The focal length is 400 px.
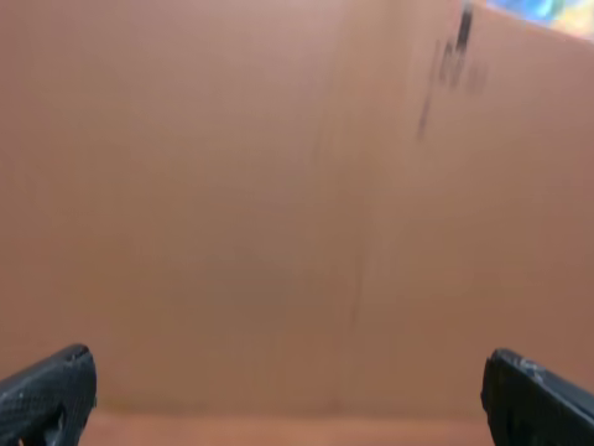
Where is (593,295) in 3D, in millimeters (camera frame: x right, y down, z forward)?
(643, 157, 874)

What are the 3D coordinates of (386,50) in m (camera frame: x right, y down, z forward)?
(0.146, -0.282, 0.658)

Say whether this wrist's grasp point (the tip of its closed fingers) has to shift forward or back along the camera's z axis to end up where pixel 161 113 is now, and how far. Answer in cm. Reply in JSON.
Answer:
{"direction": "forward", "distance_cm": 48.5}

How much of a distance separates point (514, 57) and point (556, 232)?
356mm

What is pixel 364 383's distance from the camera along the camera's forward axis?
742 mm

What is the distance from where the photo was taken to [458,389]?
0.805 metres

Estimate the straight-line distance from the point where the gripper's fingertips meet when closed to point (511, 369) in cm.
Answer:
4.9

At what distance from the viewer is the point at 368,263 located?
70.9 centimetres

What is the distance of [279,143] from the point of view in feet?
2.071

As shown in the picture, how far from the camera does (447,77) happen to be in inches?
27.35

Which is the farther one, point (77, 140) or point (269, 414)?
point (269, 414)

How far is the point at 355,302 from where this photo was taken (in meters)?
0.714

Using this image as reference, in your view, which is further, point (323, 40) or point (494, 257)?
point (494, 257)

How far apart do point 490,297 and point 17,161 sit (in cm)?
84.1

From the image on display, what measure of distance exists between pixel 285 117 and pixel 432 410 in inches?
24.76

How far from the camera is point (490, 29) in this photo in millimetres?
703

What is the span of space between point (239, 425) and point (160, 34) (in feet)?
1.978

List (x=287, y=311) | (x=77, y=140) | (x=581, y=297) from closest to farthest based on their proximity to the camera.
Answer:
1. (x=77, y=140)
2. (x=287, y=311)
3. (x=581, y=297)

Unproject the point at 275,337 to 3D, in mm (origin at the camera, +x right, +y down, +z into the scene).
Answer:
(-37, 193, 677)

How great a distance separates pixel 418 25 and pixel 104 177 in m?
0.555

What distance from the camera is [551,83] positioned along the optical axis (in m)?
0.753

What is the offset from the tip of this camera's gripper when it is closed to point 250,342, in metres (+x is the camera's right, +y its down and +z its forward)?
(-0.075, 0.164, 0.571)

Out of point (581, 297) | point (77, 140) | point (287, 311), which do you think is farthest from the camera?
point (581, 297)

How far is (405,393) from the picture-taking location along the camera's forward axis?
0.771 m

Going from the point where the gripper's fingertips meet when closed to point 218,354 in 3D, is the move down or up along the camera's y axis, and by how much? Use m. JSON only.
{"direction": "down", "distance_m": 0.181}

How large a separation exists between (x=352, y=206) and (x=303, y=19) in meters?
0.303

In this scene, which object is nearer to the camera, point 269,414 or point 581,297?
point 269,414
